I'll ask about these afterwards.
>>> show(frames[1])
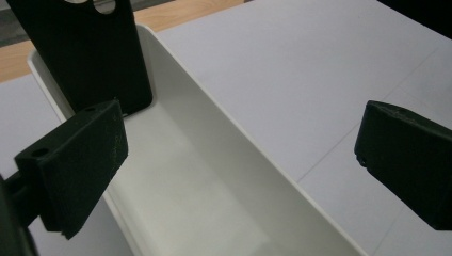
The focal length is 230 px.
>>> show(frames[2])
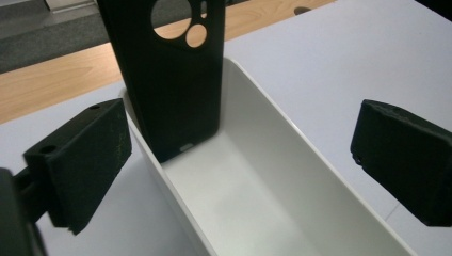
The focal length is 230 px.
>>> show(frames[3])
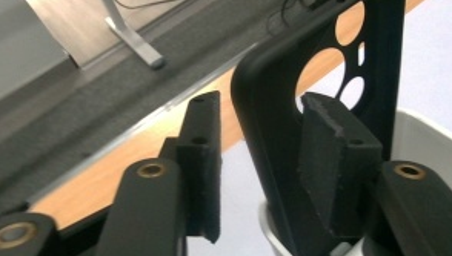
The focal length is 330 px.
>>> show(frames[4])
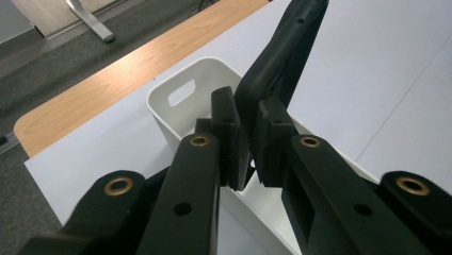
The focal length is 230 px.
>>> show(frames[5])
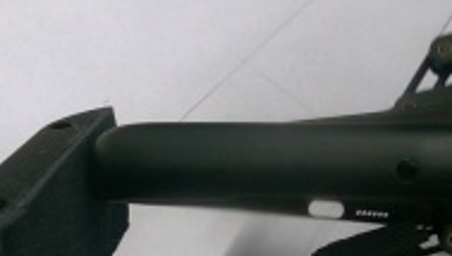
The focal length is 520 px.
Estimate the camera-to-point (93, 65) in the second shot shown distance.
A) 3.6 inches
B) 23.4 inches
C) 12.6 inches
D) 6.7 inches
C) 12.6 inches
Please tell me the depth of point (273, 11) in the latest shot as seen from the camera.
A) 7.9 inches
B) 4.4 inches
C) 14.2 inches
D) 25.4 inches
C) 14.2 inches
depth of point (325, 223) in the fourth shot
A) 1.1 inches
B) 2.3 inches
B) 2.3 inches
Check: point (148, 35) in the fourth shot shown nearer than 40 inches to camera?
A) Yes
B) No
B) No
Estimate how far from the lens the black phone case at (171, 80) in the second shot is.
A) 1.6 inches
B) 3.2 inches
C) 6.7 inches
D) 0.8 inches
C) 6.7 inches
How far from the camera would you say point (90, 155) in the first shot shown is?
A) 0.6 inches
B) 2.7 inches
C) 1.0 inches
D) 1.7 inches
B) 2.7 inches
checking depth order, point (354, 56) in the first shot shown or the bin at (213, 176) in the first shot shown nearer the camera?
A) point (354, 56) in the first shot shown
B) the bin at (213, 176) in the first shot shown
B) the bin at (213, 176) in the first shot shown
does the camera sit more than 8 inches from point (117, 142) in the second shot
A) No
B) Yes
A) No
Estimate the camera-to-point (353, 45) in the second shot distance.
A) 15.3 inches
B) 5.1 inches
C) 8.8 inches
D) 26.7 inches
A) 15.3 inches
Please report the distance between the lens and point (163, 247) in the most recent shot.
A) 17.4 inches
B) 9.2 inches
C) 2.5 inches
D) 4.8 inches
B) 9.2 inches
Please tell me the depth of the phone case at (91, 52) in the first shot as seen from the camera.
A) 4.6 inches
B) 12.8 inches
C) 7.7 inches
C) 7.7 inches
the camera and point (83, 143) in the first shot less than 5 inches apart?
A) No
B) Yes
B) Yes
